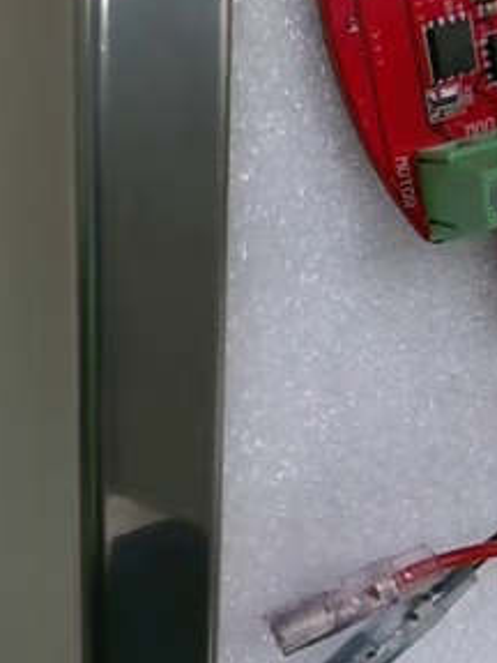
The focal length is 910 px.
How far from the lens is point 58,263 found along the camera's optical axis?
0.432 ft

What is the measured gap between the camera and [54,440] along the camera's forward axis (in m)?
0.14

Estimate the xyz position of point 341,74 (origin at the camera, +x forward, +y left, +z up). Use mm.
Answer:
(138, -13, 37)

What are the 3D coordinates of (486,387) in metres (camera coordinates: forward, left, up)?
(0.157, -0.040, -0.010)

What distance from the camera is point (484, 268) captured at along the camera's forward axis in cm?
15.3

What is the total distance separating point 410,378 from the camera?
5.99 inches

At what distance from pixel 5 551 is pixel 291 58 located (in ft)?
0.28

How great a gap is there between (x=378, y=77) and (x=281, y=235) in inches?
1.05

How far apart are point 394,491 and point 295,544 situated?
1.9 centimetres

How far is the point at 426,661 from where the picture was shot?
161 millimetres

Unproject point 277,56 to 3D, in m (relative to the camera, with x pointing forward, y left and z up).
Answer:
(0.137, -0.004, 0.040)

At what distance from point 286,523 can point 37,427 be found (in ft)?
0.14

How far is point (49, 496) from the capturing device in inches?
5.35

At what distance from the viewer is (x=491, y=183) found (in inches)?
5.29

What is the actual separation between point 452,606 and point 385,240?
0.07 m

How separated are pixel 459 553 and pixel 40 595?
7.1 centimetres

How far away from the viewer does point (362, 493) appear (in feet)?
0.50

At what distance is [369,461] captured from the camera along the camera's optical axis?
0.497 feet
